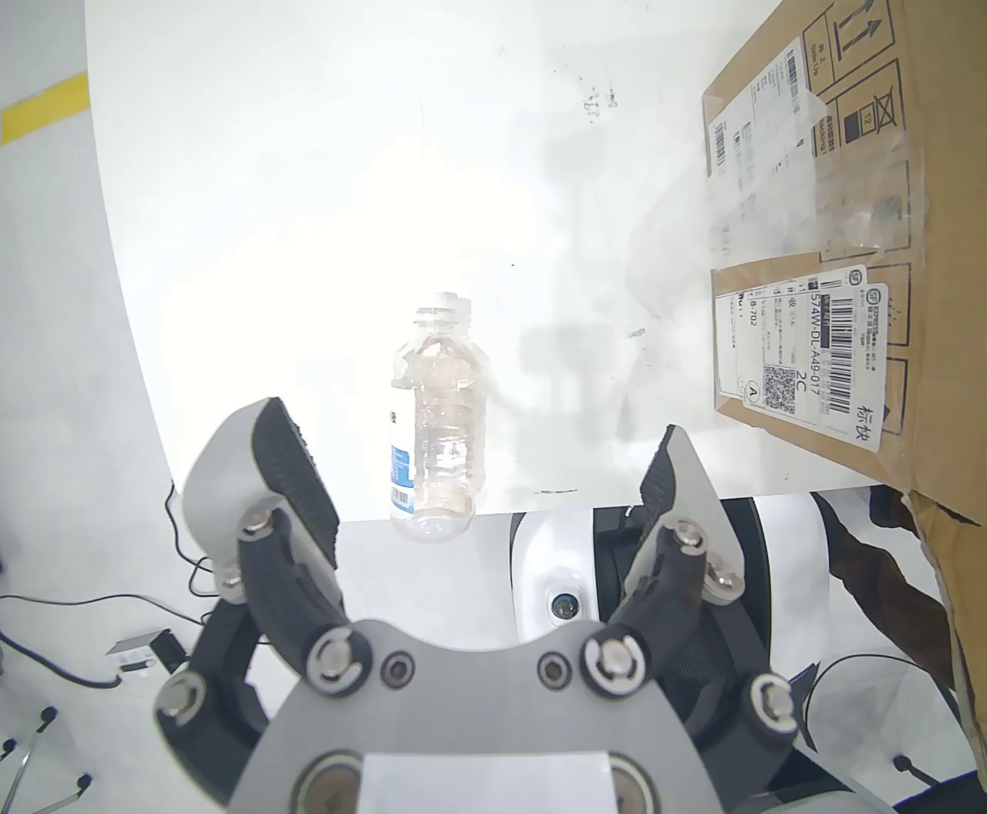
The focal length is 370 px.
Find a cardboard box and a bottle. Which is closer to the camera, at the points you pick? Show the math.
Cardboard box: pixel (848, 117), depth ≈ 14.3 cm
Bottle: pixel (436, 385), depth ≈ 26.9 cm
Depths: 14.3 < 26.9
Closer to the camera: cardboard box
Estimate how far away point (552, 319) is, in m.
0.290
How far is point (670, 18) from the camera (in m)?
0.239
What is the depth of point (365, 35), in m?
0.257
